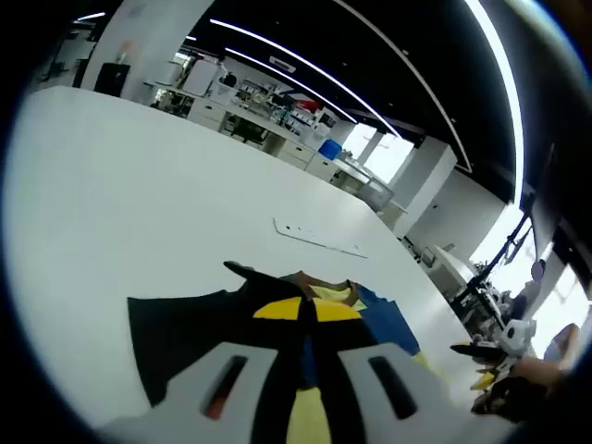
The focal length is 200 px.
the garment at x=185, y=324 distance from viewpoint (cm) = 15.1
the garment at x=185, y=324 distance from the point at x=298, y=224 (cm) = 35.7
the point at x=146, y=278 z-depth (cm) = 16.0
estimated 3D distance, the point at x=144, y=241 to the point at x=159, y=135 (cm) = 45.5
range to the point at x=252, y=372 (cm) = 4.9
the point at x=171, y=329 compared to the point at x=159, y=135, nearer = point at x=171, y=329
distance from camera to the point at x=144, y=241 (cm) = 19.3
